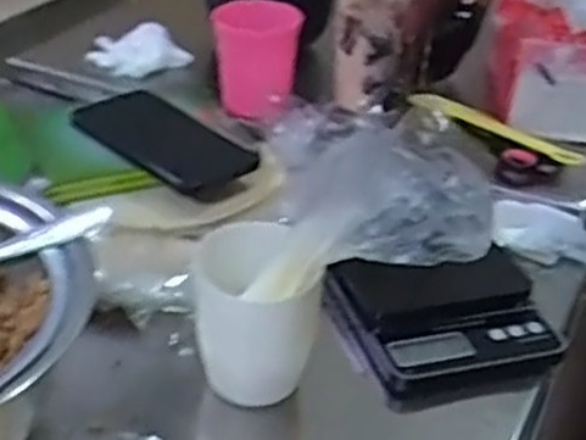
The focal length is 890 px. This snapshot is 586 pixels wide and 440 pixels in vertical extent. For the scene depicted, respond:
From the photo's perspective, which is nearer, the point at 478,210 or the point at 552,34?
the point at 478,210

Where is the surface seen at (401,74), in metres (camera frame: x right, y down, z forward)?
(0.097, -0.129, 0.806)

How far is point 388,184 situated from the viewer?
1.539ft

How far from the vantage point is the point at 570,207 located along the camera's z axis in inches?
27.77

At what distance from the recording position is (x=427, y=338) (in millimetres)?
597

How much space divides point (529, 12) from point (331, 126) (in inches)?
7.98

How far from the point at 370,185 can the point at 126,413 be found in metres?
0.203

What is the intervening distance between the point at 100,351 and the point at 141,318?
3.6 cm

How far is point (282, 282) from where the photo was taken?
0.511 meters

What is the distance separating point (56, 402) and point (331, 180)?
21.6 centimetres

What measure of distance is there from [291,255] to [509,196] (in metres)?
0.274

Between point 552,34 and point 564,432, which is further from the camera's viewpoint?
point 564,432

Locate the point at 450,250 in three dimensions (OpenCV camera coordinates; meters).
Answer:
(0.083, 0.016, 0.473)

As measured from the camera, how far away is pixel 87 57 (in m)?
0.896

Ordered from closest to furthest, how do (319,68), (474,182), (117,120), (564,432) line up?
(474,182), (117,120), (319,68), (564,432)

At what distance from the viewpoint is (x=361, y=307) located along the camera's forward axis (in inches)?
23.82

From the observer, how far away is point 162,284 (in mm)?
600

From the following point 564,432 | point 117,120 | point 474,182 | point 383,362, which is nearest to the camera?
point 474,182

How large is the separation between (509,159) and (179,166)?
0.274m

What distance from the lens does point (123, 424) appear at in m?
0.522

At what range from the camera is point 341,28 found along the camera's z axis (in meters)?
0.773

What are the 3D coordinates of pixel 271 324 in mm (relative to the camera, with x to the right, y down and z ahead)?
(-12, 59, 501)

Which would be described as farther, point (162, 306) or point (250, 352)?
point (162, 306)
